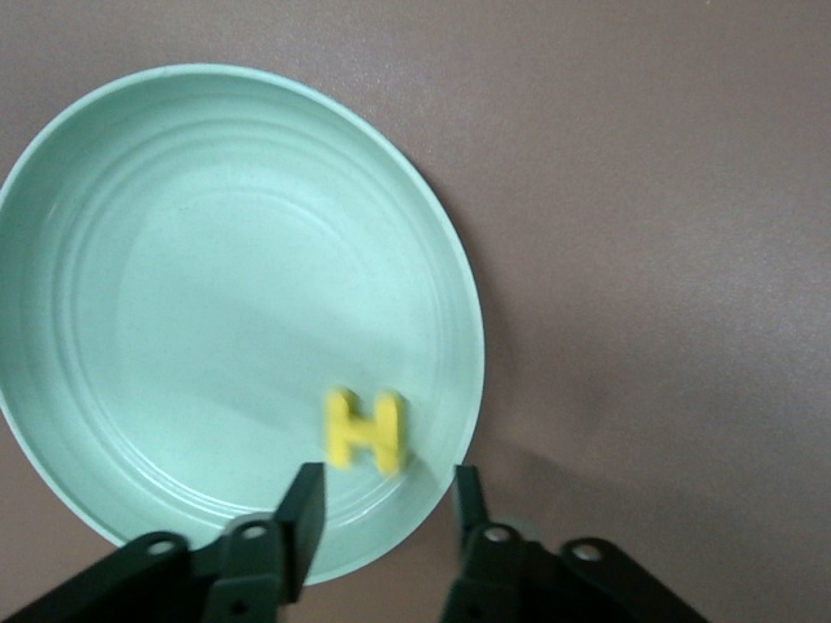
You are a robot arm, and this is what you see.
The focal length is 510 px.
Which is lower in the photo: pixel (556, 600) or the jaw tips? Pixel (556, 600) is lower in the photo.
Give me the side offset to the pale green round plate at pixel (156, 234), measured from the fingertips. 9.7 centimeters to the left or so.
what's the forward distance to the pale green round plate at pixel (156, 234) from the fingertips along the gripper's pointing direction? Still 4.9 centimeters.
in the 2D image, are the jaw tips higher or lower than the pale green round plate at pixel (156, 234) The jaw tips are lower in the 2D image.
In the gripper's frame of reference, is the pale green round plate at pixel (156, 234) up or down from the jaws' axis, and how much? I'd say 9.2 centimeters up.
